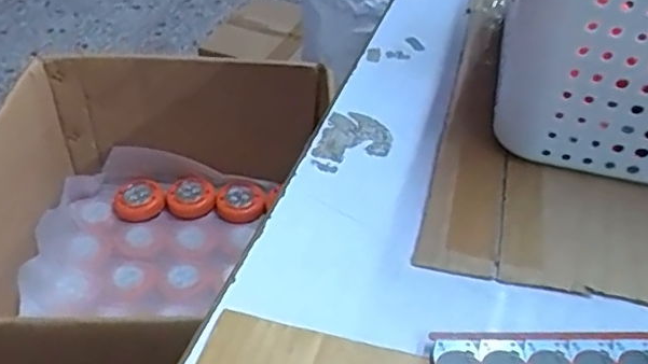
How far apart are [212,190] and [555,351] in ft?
2.340

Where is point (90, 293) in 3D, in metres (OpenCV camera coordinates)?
(-0.287, 0.137, 0.801)

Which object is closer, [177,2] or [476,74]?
[476,74]

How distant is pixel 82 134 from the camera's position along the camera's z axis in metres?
0.882

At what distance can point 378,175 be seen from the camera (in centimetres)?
34.9

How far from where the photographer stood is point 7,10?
2194 mm

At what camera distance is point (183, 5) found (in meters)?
2.364

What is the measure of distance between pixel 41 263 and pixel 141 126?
0.731 ft

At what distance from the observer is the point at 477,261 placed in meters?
0.299

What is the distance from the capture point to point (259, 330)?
0.264 m

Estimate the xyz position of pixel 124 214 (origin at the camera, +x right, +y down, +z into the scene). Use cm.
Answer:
(-27.7, 4.6, 90.7)

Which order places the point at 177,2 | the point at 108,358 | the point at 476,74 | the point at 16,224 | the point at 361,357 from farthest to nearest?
1. the point at 177,2
2. the point at 16,224
3. the point at 108,358
4. the point at 476,74
5. the point at 361,357

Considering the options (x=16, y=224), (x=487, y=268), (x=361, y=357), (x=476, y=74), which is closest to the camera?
(x=361, y=357)

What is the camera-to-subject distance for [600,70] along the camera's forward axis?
1.000 ft

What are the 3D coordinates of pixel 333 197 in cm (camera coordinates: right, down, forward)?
(0.5, 0.8, 33.5)

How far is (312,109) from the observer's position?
2.777 feet

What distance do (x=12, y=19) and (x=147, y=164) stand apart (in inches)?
59.79

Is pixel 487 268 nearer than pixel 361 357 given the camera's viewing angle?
No

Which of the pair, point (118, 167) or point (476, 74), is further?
point (118, 167)

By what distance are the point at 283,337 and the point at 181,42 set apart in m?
2.091

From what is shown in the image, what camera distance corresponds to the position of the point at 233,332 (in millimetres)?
261

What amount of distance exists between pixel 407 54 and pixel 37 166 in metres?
0.555

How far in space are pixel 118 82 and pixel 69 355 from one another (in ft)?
1.436
